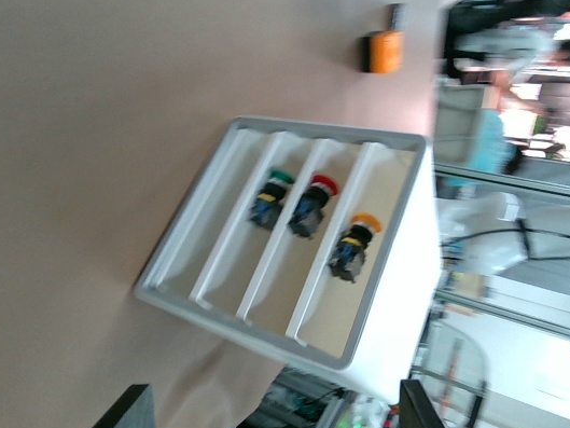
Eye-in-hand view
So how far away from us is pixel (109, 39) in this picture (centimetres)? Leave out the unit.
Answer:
43
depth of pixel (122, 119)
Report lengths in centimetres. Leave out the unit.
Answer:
46
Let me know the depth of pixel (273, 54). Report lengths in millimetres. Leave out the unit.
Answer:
665
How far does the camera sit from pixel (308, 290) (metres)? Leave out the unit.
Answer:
0.43
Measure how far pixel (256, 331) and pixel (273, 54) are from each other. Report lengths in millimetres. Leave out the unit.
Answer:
440
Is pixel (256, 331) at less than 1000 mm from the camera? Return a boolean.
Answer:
True
